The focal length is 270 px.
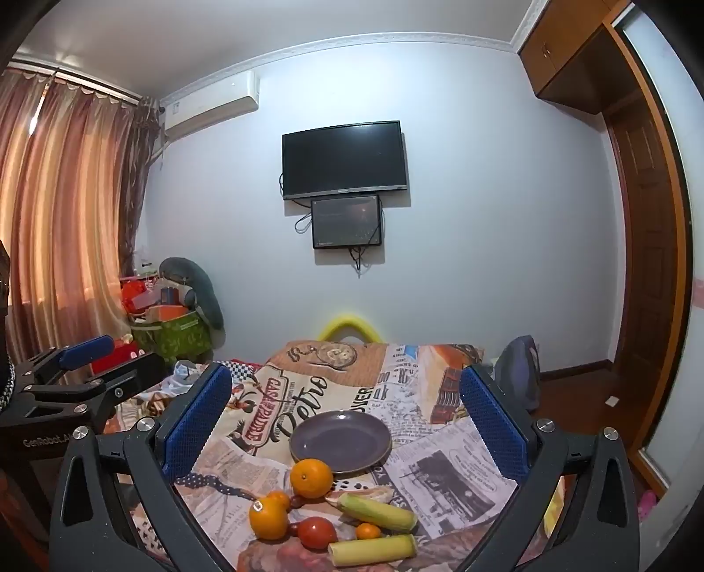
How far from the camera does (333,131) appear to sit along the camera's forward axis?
1437 millimetres

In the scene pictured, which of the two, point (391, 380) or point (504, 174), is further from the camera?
point (504, 174)

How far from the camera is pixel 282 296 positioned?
170.3 centimetres

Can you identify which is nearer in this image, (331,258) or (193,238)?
(331,258)

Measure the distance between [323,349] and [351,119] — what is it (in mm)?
1404

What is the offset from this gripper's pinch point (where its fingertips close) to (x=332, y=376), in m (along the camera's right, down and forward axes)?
(-0.034, 0.209, 0.631)

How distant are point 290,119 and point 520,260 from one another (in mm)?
1732

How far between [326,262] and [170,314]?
1049mm

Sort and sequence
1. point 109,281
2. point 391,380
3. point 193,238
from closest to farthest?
1. point 391,380
2. point 109,281
3. point 193,238

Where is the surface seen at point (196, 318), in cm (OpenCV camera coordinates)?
(-100.1, 18.5, 166.0)

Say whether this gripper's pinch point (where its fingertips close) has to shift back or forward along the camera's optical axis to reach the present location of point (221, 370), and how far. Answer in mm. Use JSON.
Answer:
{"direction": "back", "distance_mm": 30}

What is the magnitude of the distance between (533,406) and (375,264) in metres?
1.294

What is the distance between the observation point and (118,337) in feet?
4.341

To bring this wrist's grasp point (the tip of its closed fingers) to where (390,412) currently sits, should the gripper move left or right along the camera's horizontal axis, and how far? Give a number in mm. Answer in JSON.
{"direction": "right", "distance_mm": 108}

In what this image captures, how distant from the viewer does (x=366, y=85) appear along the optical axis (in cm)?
140.8

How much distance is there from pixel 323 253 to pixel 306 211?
11.02 inches

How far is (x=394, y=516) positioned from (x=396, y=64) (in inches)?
84.52

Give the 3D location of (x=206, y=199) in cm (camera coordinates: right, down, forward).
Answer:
(-99.0, -65.5, 170.3)

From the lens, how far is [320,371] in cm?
77.8

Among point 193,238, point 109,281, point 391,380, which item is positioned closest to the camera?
point 391,380

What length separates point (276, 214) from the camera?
1.634m

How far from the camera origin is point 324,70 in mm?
1428

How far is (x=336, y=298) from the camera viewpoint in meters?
1.650

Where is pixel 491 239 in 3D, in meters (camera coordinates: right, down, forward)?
(0.880, -0.311, 1.439)

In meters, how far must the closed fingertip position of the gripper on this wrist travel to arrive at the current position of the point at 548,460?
0.099

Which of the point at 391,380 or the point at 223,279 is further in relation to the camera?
the point at 223,279

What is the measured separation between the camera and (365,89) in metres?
1.415
